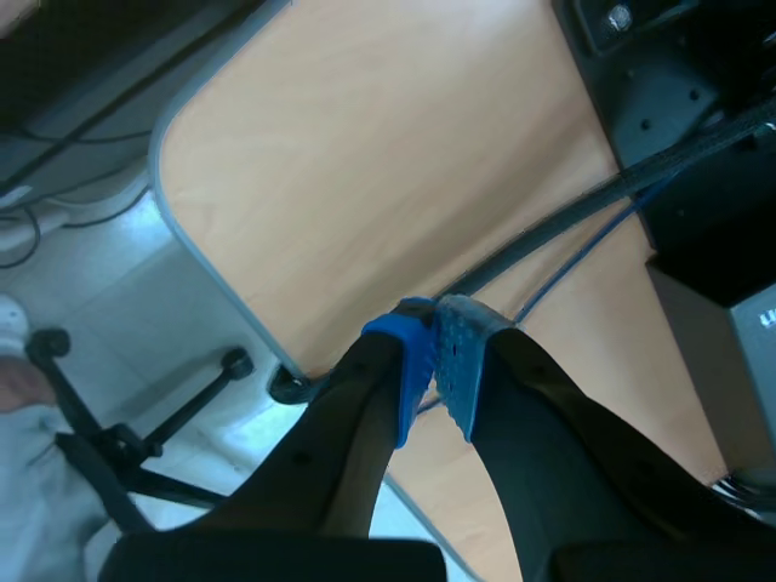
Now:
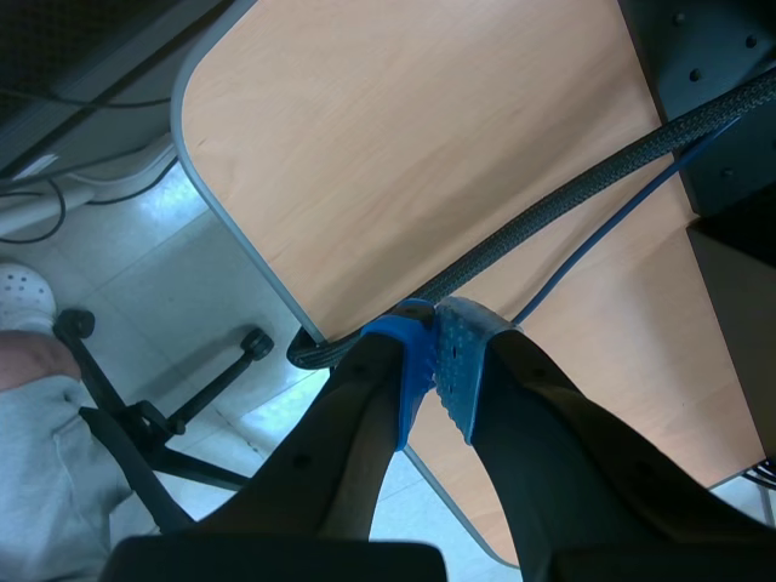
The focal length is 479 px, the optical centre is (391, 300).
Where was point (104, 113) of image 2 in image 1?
[81, 143]
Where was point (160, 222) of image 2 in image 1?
[138, 243]
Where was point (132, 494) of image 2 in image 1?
[108, 521]
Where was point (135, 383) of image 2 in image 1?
[110, 403]
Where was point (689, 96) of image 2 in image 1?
[642, 143]
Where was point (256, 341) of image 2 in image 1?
[236, 363]
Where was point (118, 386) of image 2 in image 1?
[93, 407]
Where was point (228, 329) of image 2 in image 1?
[207, 348]
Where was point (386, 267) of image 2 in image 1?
[361, 304]
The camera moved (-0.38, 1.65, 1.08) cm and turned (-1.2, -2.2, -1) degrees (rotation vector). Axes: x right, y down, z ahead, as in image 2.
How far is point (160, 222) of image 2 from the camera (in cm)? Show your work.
Same point in image 1: (138, 243)
Lens distortion: small
Corrected for the turn = (138, 243) rotated by (1.2, 2.2, 1) degrees = (161, 230)
Shift in y = 230 - 222 = 8 px, too small to triangulate
Depth ≈ 101.2 cm
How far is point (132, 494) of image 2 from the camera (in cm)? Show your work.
Same point in image 1: (108, 521)
Lens distortion: small
Corrected for the turn = (108, 521) rotated by (1.2, 2.2, 1) degrees = (131, 500)
Shift in y = 500 - 494 = 6 px, too small to triangulate
Depth ≈ 64.3 cm
